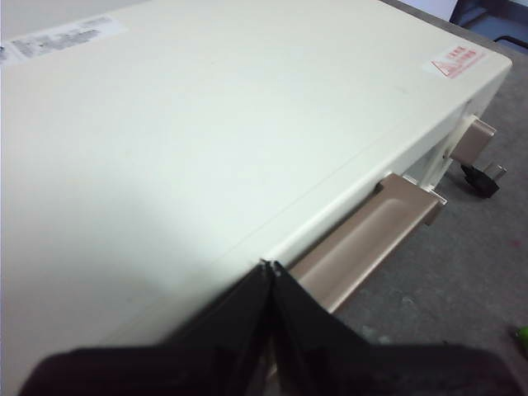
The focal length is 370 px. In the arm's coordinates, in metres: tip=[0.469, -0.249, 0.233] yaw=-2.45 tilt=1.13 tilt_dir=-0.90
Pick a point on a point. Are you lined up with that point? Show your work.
Point: pixel (271, 268)
Where the gripper would land if lowered vertically: (272, 295)
Offset right in the image ≈ 0.000 m
Offset up in the image ≈ 0.004 m
Image right, in the arm's axes = (cos(yaw), sin(yaw)) = (cos(-2.45), sin(-2.45)) = (-0.770, -0.638)
Image up, in the arm's axes = (-sin(yaw), cos(yaw)) = (0.638, -0.770)
Move = offset right * image right + offset up * image up = 0.000 * (-0.770, -0.638) + 0.004 * (0.638, -0.770) = (0.003, -0.003) m
Goal = tip + move = (0.469, -0.249) + (0.003, -0.003) = (0.472, -0.252) m
Length of the move = sqrt(0.003^2 + (-0.003)^2) = 0.004 m
Lined up (within 0.02 m)? 0.004 < 0.02, so yes
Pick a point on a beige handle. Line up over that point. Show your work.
Beige handle: pixel (363, 239)
Where the gripper would land if lowered vertically: (272, 295)
Offset right in the image ≈ 0.041 m
Offset up in the image ≈ 0.036 m
Image right, in the arm's axes = (cos(yaw), sin(yaw)) = (cos(-2.45), sin(-2.45)) = (-0.770, -0.638)
Image up, in the arm's axes = (-sin(yaw), cos(yaw)) = (0.638, -0.770)
Move = offset right * image right + offset up * image up = 0.041 * (-0.770, -0.638) + 0.036 * (0.638, -0.770) = (-0.009, -0.054) m
Goal = tip + move = (0.469, -0.249) + (-0.009, -0.054) = (0.460, -0.303) m
Length of the move = sqrt((-0.009)^2 + (-0.054)^2) = 0.055 m
Lined up already (within 0.02 m)? 0.055 >= 0.02, so no
